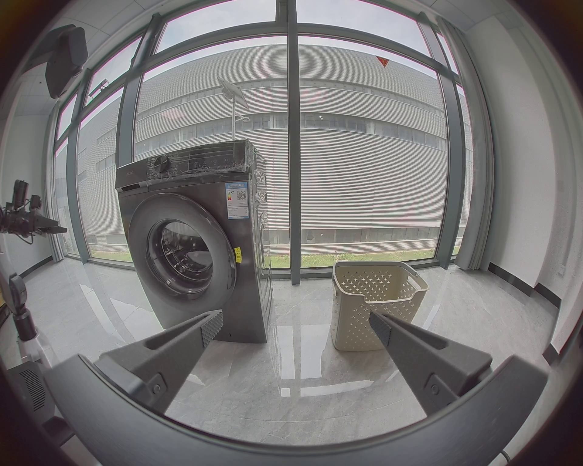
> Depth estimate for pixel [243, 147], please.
about 406 millimeters
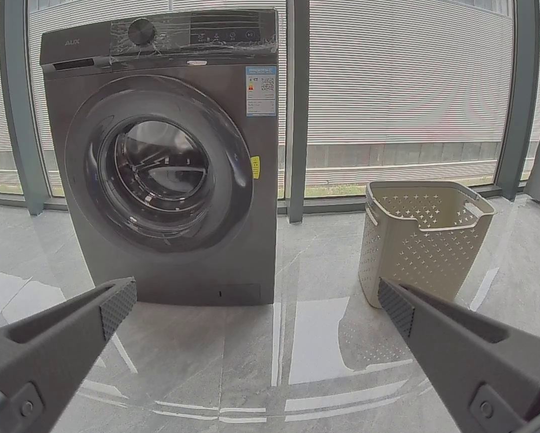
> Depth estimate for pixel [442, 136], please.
about 1263 millimeters
